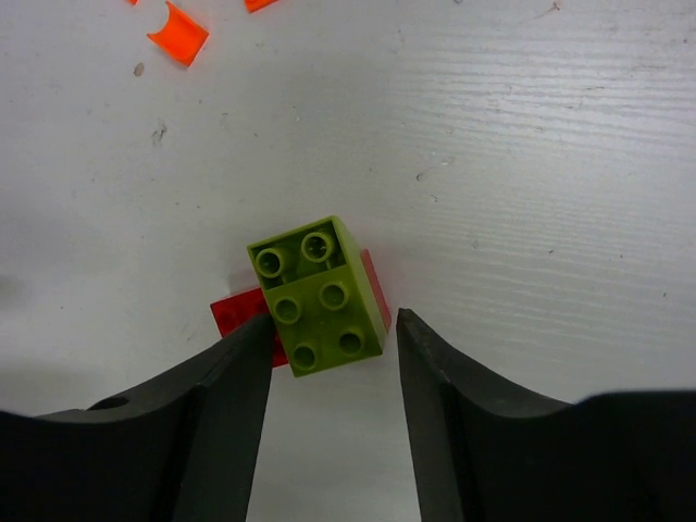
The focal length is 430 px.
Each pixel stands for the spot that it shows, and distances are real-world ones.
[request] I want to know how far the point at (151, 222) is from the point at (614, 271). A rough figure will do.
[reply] 19 cm
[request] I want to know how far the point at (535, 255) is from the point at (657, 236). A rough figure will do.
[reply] 4 cm
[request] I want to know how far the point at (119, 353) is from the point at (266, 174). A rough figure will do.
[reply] 11 cm
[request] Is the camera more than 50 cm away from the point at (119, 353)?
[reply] no
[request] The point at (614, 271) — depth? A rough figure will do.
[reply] 16 cm
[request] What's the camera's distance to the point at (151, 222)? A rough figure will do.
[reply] 19 cm
